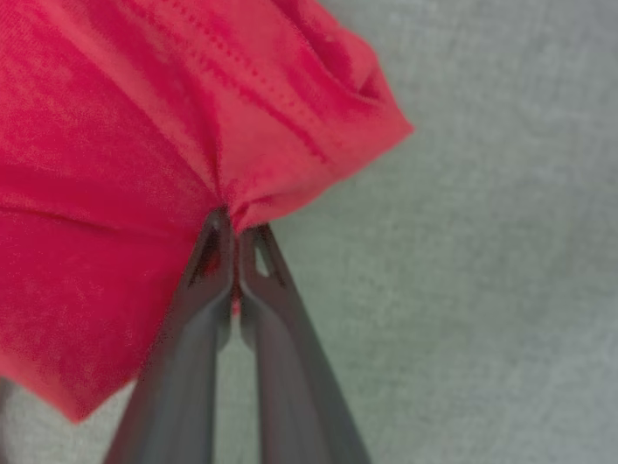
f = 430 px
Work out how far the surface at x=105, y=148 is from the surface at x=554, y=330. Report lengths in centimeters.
14.0
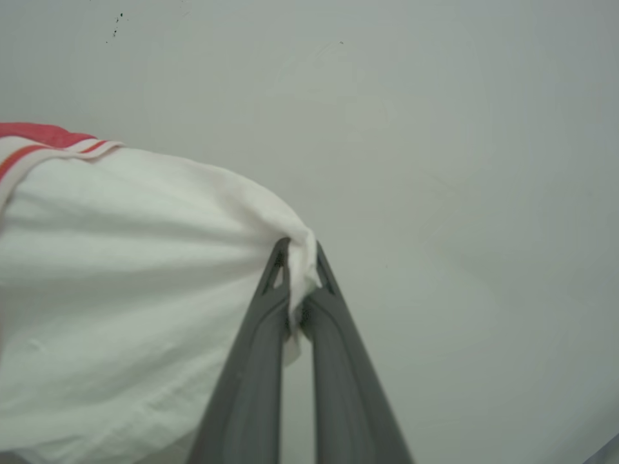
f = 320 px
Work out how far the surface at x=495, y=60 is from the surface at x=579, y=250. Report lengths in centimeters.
33.0
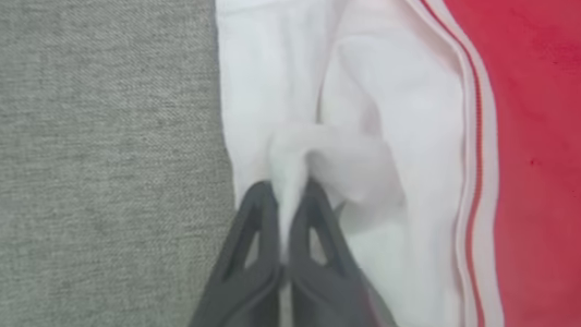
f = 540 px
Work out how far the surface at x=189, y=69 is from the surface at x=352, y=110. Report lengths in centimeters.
5.4
